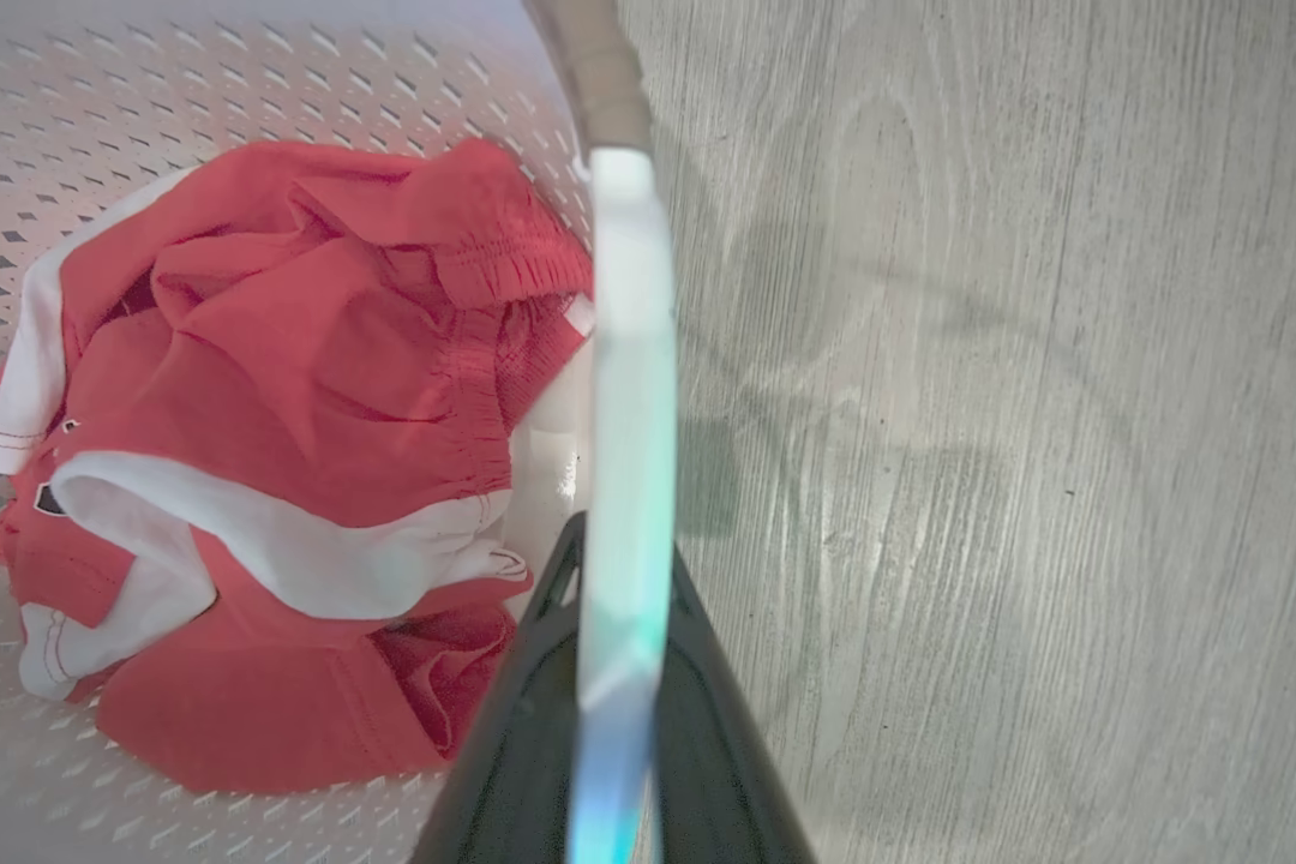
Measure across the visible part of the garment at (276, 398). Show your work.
Physical span: about 19.6 cm
Opposite edges: (190, 784), (333, 148)
Apparent span = sqrt((333 - 190)^2 + (784 - 148)^2) = 652 px
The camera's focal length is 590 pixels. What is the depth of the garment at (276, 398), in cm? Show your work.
Depth = focal length * physical span / apparent span = 590 * 19.6 / 652 = 17.7 cm
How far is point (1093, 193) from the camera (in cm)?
21.1
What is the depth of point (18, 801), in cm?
16.2
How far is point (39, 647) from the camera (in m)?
0.19
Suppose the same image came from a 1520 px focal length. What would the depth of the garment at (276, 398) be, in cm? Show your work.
Depth = focal length * physical span / apparent span = 1520 * 19.6 / 652 = 45.7 cm
